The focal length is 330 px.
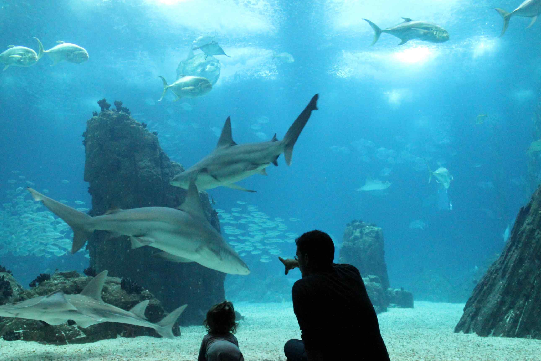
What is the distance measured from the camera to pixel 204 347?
2.91 m

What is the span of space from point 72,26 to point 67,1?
2922mm

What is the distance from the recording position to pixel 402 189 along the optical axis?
71.7 m

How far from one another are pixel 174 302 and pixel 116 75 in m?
27.9

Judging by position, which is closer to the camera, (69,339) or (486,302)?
(69,339)

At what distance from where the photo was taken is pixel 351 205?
2941 inches

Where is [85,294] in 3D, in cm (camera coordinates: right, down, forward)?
(-248, 152, 421)

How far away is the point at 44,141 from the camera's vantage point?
54.0 meters

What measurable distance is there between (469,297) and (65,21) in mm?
25902

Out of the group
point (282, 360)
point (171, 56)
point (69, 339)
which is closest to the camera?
point (282, 360)

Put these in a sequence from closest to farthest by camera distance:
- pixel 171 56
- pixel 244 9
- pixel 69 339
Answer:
pixel 69 339, pixel 244 9, pixel 171 56

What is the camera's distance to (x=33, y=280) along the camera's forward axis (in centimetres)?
641

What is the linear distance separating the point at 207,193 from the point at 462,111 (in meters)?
53.5

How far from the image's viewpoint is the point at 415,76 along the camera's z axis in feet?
116

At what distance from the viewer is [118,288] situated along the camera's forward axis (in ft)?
21.4

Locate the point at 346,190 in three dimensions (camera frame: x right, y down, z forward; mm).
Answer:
(17872, 2559, 80937)

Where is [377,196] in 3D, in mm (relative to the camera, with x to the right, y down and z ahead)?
(21038, 3397, 67894)

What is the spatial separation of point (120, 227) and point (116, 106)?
9.17 m

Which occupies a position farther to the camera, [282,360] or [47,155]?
[47,155]

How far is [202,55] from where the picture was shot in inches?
811

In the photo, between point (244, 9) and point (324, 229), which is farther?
point (324, 229)

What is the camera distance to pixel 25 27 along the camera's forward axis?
71.2 ft

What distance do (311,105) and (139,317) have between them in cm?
337
